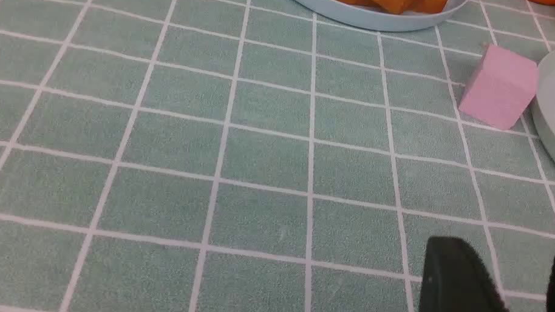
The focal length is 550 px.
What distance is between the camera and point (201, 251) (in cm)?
23.7

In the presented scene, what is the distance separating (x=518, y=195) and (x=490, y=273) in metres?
0.063

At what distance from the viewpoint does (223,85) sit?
0.315 meters

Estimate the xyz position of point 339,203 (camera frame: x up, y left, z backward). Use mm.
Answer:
(-24, -31, -271)

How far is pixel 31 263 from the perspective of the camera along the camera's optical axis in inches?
8.63

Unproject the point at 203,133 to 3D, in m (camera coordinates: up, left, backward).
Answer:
(0.012, 0.038, -0.285)

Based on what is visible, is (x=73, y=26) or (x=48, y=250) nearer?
(x=48, y=250)

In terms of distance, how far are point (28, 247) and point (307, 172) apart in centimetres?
13.1

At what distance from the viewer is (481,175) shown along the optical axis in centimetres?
30.8

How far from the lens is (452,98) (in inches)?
13.90

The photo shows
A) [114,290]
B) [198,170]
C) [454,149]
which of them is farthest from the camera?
[454,149]

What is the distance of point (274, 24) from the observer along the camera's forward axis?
367 millimetres

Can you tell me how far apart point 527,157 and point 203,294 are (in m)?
0.217

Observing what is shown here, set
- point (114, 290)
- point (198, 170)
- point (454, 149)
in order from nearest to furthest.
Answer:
1. point (114, 290)
2. point (198, 170)
3. point (454, 149)

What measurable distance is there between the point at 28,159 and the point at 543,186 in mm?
273

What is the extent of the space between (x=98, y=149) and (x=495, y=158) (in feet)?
0.725

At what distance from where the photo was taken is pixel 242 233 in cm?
24.8

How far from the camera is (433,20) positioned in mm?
397

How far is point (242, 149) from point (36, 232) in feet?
0.336

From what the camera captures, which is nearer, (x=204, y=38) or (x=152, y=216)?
(x=152, y=216)

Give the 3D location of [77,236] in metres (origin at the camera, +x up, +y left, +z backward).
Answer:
(-0.033, 0.082, -0.231)

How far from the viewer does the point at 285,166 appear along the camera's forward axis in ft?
0.923

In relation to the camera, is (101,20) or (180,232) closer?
(180,232)
